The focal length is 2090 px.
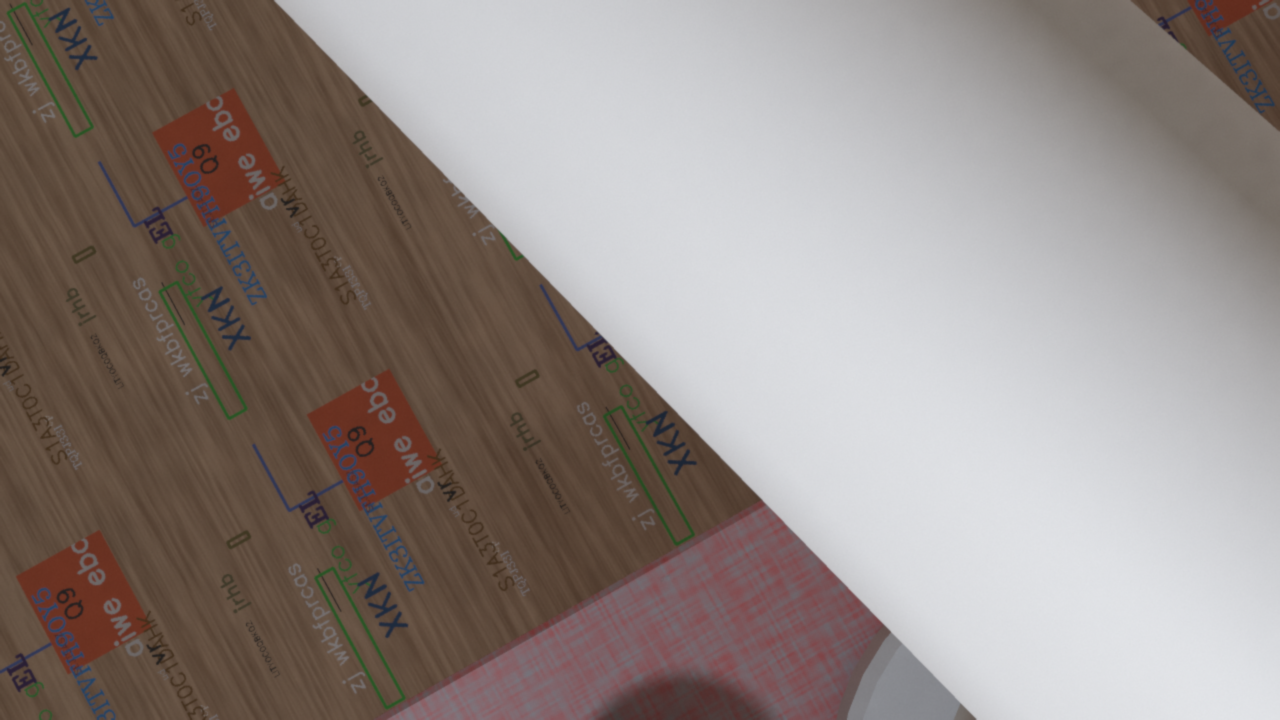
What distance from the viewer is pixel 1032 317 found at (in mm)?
227

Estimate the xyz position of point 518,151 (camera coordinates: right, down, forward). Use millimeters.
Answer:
(-15, -26, 257)

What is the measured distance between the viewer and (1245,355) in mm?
223

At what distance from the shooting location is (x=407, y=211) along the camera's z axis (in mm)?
1497

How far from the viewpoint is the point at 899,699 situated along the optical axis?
0.595m

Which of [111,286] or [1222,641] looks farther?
[111,286]

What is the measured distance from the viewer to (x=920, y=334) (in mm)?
231

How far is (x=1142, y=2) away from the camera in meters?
1.512

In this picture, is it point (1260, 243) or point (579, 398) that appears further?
point (579, 398)

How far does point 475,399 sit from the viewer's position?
1.484m

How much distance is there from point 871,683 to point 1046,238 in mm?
383

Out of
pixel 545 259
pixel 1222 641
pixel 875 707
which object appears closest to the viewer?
pixel 1222 641

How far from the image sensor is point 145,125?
1502mm

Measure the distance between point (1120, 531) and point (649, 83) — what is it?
0.074 m

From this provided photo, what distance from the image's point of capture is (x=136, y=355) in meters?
1.486

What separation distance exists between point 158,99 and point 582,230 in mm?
1305

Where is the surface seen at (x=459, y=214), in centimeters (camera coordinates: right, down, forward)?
(-12.9, -10.4, 149.7)

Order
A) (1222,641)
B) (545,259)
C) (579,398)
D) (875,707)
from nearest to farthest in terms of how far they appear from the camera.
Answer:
(1222,641) → (545,259) → (875,707) → (579,398)

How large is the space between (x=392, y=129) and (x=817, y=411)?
1.288 m

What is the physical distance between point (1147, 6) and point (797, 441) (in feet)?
4.397

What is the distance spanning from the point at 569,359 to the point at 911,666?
35.60 inches

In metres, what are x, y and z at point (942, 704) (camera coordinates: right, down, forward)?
(0.086, 0.098, 0.595)

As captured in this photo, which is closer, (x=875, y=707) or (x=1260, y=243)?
(x=1260, y=243)
